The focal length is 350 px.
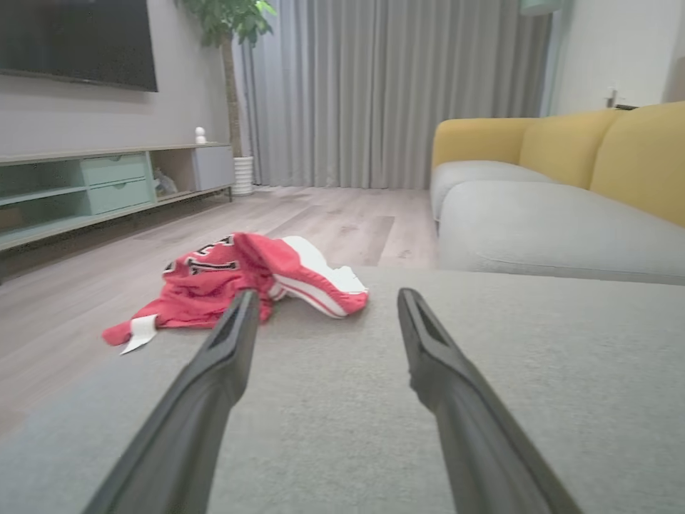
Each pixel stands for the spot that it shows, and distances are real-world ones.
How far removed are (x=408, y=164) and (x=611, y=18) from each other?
1.892 meters

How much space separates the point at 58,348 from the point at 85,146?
160.7cm

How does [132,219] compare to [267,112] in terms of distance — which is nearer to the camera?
[132,219]

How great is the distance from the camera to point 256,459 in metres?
0.213

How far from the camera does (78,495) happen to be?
7.65 inches

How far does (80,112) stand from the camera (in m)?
1.986

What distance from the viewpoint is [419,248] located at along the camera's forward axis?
72.35 inches

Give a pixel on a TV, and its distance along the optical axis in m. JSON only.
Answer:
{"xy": [56, 38], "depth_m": 1.724}

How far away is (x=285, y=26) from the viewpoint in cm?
352.5

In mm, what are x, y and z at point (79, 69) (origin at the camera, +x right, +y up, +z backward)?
(-1462, 1047, -1863)

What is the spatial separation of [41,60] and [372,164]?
2.777 metres

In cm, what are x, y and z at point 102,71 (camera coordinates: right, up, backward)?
(-142.5, 110.5, -200.5)

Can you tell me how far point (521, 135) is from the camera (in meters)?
2.608

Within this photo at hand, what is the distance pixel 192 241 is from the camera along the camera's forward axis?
192.6 cm

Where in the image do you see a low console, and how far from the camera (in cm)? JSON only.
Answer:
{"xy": [48, 193], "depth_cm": 154.6}

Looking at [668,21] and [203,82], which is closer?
[668,21]

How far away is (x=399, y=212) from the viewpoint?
2.646m

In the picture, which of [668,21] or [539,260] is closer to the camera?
[539,260]

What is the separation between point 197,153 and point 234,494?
2.667 metres
